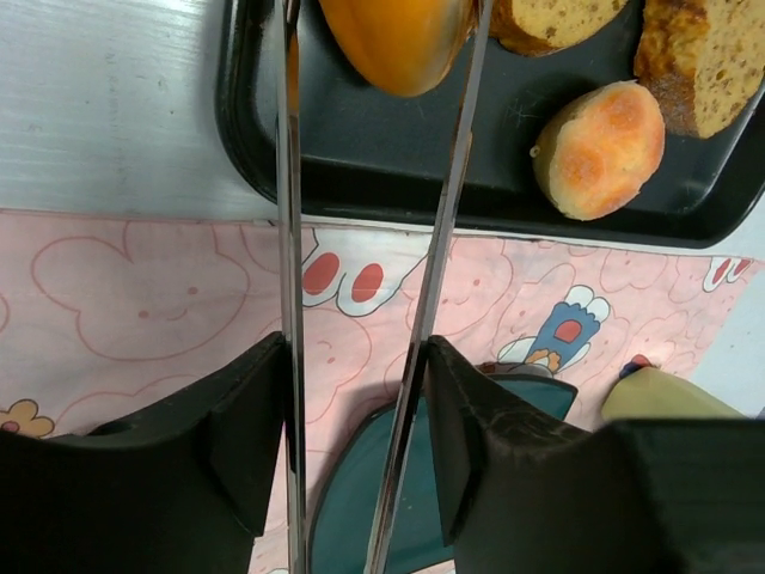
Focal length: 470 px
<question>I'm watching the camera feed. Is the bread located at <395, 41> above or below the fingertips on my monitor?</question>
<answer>Above</answer>
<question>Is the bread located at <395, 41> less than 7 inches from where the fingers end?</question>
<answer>Yes</answer>
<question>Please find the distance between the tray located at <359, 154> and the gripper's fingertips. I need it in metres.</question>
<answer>About 0.089 metres</answer>
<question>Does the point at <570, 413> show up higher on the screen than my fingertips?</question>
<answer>No</answer>
